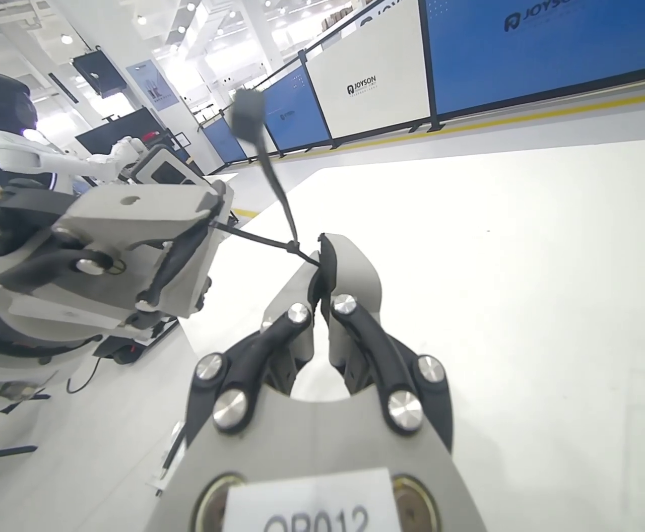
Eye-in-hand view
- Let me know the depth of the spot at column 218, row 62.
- Somewhere near 4722 mm.
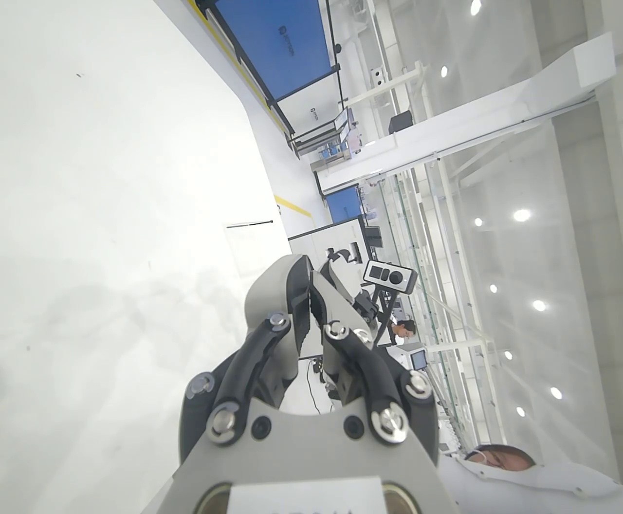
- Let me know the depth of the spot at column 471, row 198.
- Somewhere near 3888 mm.
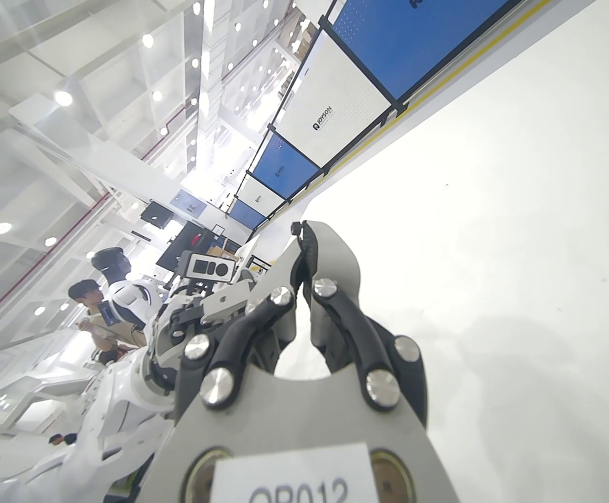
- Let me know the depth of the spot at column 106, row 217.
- Somewhere near 6133 mm.
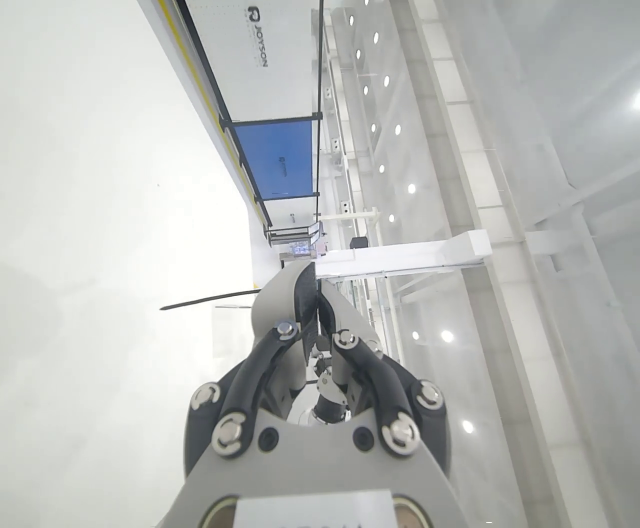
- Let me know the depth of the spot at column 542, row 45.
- Somewhere near 2283 mm.
